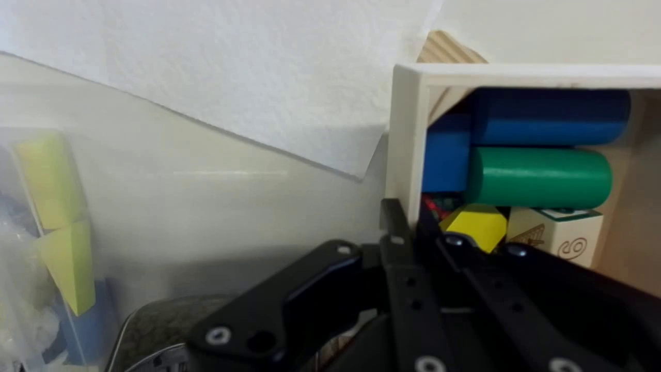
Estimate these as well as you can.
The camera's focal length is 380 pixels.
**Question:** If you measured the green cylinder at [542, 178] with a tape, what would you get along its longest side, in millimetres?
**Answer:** 61 millimetres, roughly.

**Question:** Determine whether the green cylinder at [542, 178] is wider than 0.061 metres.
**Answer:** No

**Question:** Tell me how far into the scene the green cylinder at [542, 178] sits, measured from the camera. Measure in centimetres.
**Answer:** Its depth is about 16.7 centimetres.

